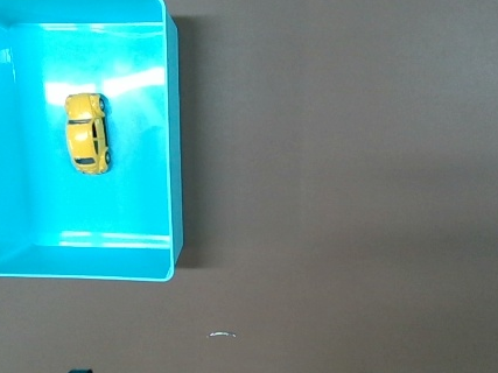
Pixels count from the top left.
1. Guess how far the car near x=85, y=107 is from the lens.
Roughly 57.8 centimetres from the viewpoint.
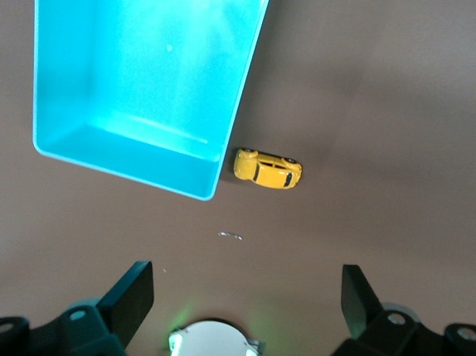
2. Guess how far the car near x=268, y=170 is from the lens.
Roughly 48.2 centimetres from the viewpoint.
